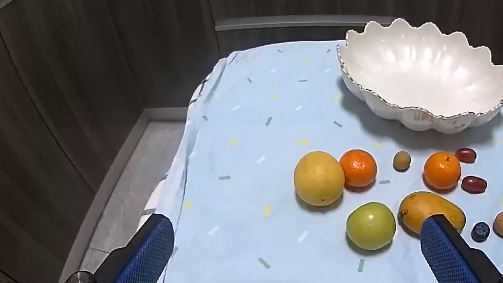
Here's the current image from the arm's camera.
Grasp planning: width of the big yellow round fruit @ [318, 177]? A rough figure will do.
~5 centimeters
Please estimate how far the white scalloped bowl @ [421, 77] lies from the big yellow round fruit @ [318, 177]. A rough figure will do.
~31 centimeters
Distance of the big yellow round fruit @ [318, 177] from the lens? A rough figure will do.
~30 centimeters
